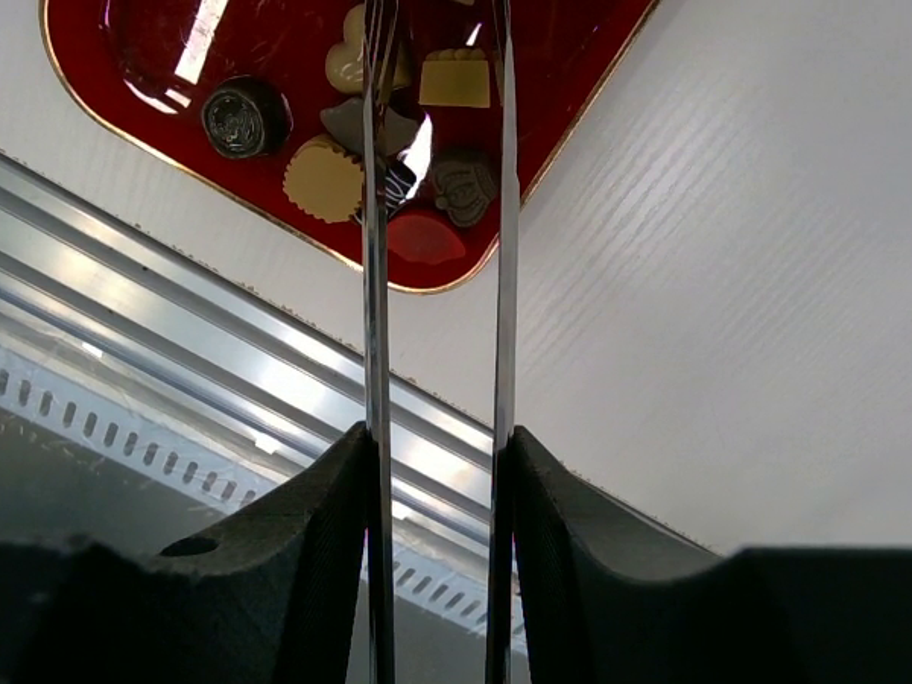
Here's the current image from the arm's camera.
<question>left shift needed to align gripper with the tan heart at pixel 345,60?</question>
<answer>Yes.</answer>
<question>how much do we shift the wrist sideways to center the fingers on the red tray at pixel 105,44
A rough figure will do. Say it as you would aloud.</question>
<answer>Five inches to the left.</answer>
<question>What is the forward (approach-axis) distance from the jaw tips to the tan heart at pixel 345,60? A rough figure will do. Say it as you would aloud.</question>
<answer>Five inches.</answer>
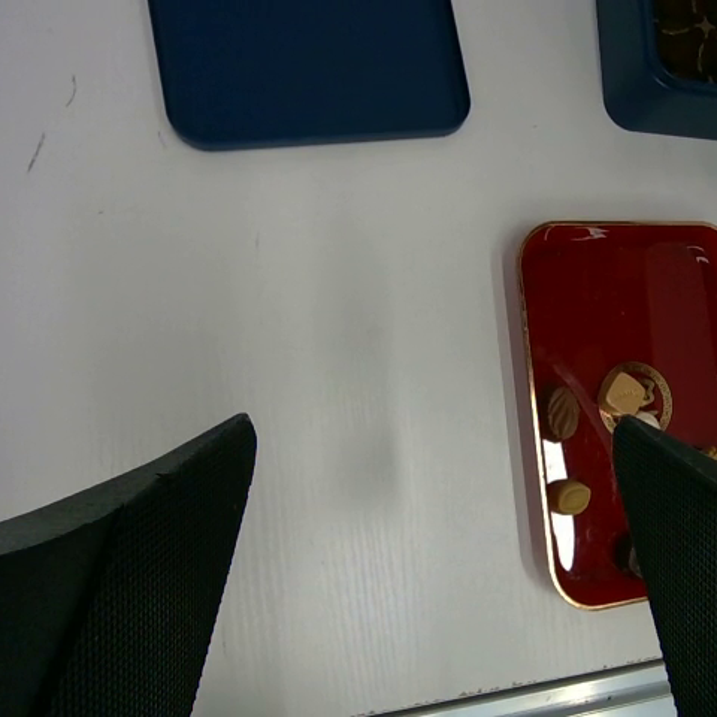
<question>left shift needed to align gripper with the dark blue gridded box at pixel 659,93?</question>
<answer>No.</answer>
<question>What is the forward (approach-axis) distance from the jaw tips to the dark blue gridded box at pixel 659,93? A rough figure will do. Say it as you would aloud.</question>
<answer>Eleven inches.</answer>
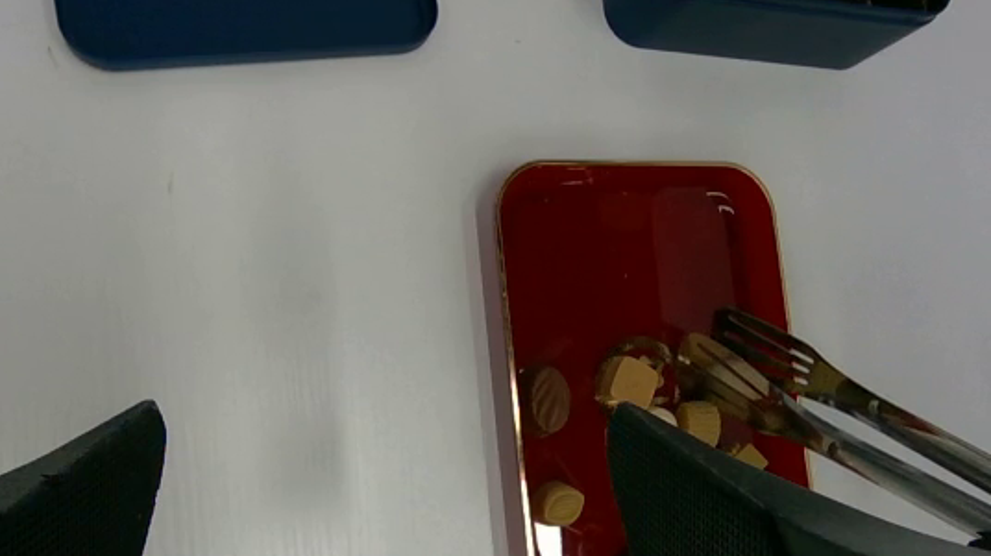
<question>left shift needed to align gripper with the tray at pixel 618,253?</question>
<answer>No.</answer>
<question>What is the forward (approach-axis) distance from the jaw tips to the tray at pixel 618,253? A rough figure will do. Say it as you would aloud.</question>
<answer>Eight inches.</answer>
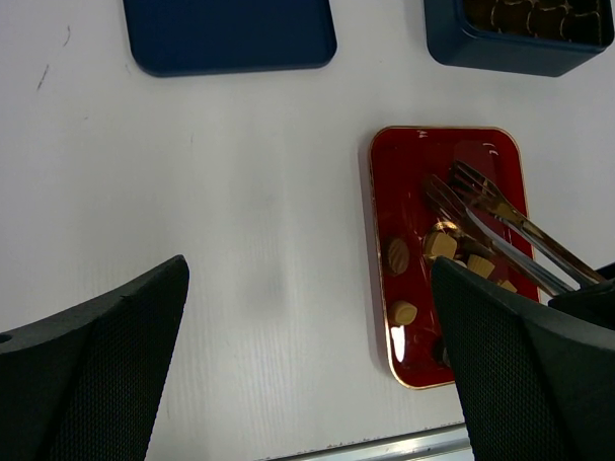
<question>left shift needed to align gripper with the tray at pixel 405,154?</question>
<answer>No.</answer>
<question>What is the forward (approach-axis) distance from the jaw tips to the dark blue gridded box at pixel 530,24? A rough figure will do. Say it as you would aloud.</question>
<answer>Thirteen inches.</answer>
